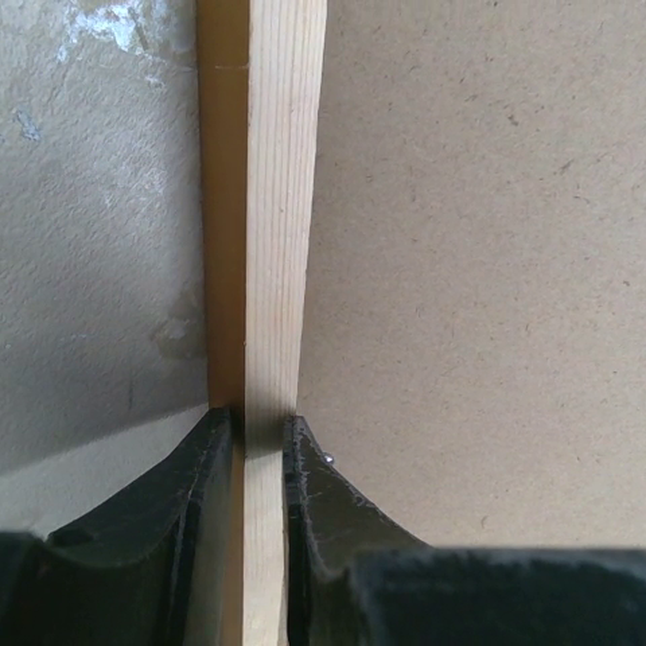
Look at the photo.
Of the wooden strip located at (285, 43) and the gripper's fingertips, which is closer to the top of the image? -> the wooden strip located at (285, 43)
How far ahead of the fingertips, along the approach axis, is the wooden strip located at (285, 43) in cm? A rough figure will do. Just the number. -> 3
